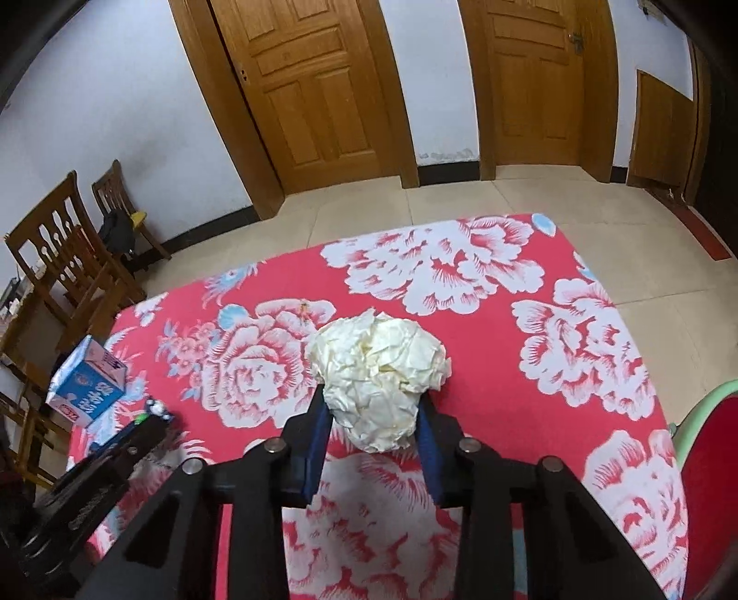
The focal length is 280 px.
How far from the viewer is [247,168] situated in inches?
53.50

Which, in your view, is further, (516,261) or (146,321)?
(146,321)

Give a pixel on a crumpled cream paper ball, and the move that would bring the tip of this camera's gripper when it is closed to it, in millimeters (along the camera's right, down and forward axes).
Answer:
(378, 360), offset (2, -22, -24)

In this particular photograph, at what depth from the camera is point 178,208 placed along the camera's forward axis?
1.48 m

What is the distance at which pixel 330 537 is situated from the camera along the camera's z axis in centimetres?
10.8

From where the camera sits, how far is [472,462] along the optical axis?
0.07 meters

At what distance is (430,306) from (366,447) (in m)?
0.11

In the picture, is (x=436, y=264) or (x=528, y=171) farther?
(x=528, y=171)

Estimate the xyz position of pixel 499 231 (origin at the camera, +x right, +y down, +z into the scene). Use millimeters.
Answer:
(112, -78, 220)

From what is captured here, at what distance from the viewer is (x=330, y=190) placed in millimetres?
1644

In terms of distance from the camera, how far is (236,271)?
0.27 metres

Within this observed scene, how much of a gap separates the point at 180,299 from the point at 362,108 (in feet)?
4.99

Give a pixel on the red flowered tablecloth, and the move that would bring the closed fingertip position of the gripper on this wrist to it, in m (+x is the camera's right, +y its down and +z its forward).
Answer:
[508, 342], offset (0.081, -0.024, 0.025)

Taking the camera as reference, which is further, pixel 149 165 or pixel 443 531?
pixel 149 165

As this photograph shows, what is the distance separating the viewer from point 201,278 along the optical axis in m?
1.41

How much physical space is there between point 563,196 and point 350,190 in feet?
4.05

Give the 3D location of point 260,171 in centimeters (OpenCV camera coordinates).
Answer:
(-67.1, -91.7, 146.8)

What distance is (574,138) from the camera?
121.8cm

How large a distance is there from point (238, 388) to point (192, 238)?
79.91 inches
